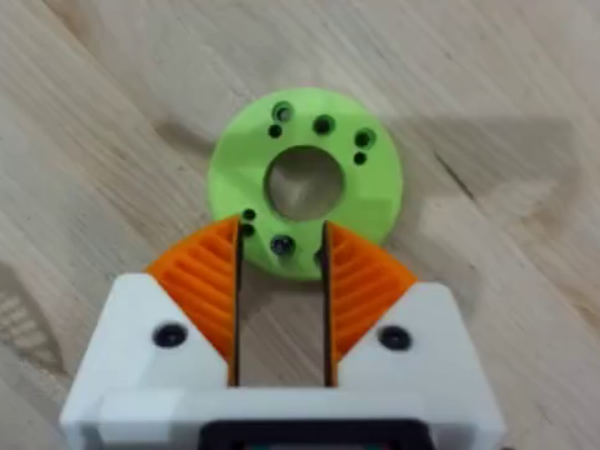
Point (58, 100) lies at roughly 8.9 in from the camera.
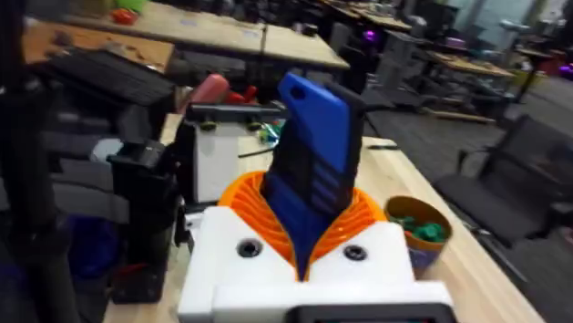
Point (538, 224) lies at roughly 69.7 in from the camera.
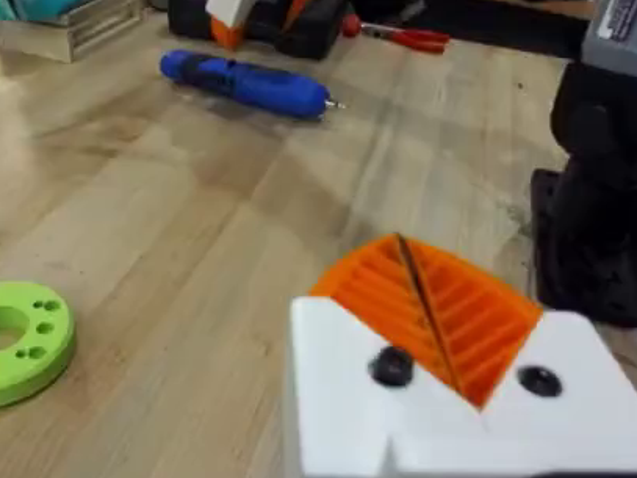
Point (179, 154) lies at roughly 21.5 in from the camera.
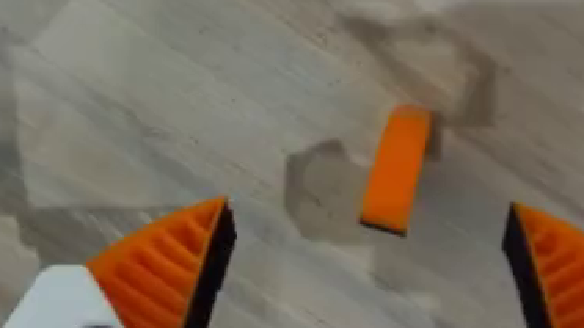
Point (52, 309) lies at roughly 6.2 in from the camera.
